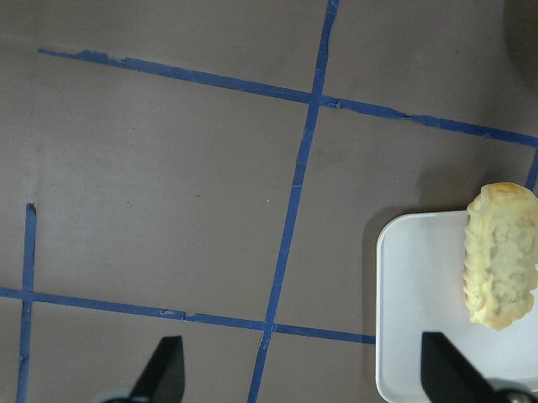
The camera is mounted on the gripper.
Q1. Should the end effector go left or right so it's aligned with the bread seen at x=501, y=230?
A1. right

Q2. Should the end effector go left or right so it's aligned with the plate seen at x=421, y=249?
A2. right

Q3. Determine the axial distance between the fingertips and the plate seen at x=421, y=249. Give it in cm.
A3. 24.1 centimetres

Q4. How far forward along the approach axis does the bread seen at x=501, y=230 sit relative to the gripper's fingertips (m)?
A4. 0.196 metres

